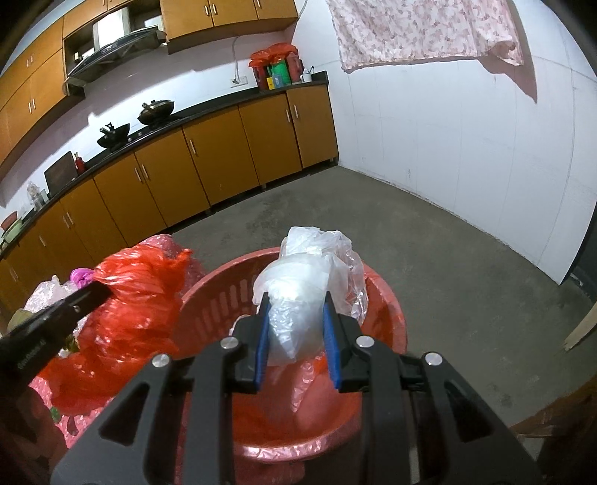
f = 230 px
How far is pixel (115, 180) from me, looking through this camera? Around 46in.
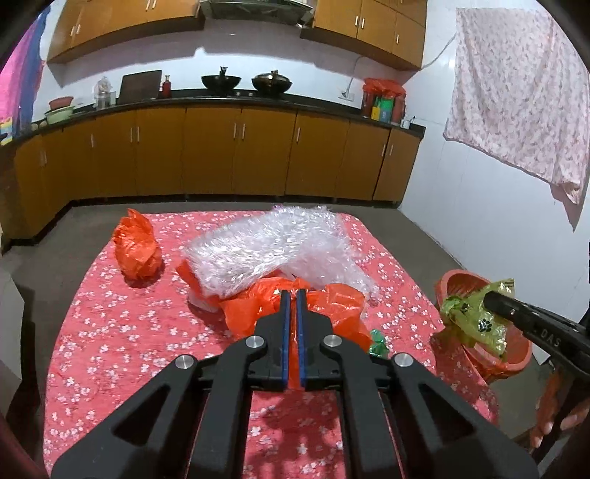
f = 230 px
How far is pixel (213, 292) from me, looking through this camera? Around 7in.
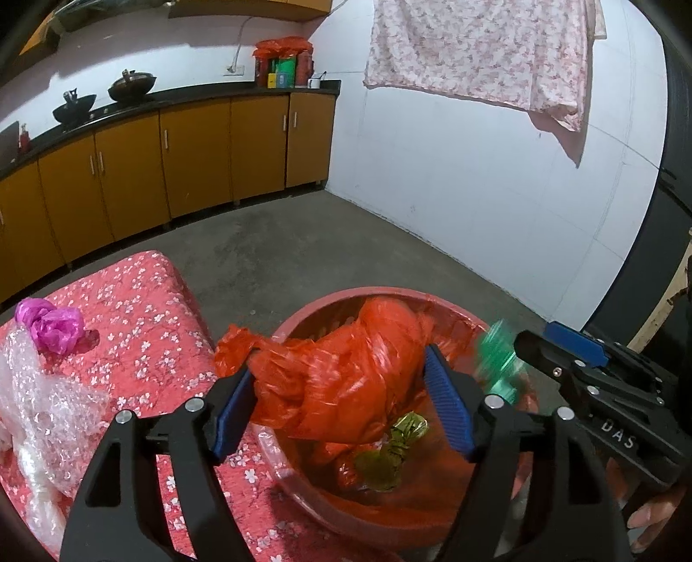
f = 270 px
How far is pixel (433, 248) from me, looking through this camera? Around 56in.
